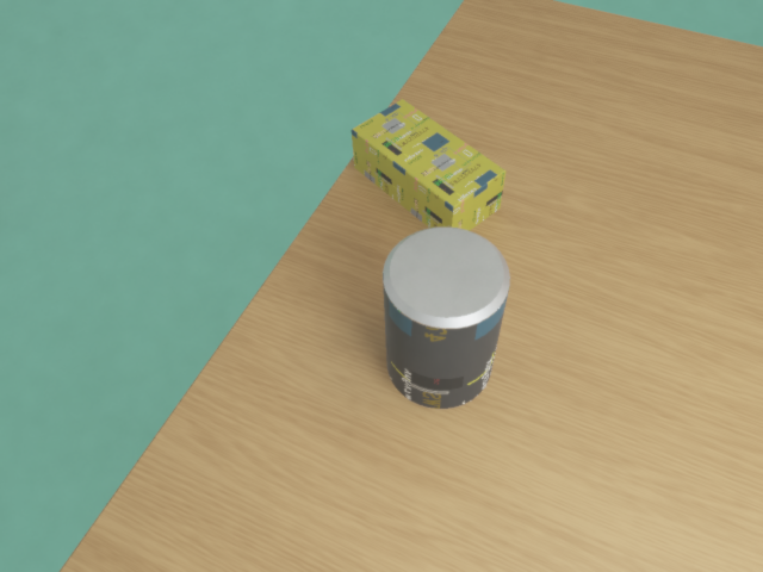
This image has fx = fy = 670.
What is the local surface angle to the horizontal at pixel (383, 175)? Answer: 90 degrees
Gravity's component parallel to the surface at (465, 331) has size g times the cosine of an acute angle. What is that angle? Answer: 1 degree
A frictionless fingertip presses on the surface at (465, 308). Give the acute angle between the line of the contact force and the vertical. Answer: 0 degrees
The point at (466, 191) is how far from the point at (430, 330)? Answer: 17 cm
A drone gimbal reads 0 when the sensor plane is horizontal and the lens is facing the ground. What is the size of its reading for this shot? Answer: 36 degrees
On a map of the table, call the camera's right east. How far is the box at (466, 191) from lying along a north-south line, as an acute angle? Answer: 39 degrees
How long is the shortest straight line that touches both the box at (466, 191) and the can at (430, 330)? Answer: 7 cm
